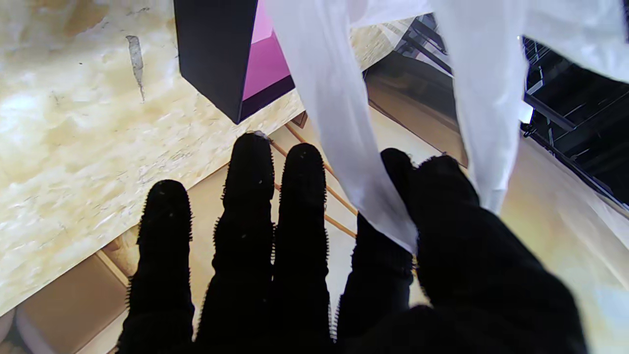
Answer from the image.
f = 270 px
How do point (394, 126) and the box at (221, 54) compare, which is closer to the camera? box at (221, 54)
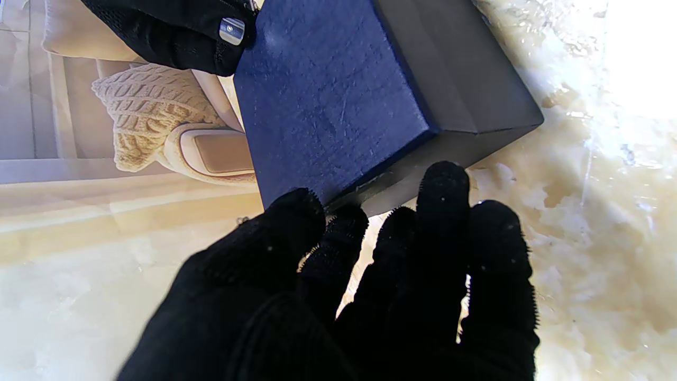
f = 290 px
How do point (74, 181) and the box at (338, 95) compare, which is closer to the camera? box at (338, 95)
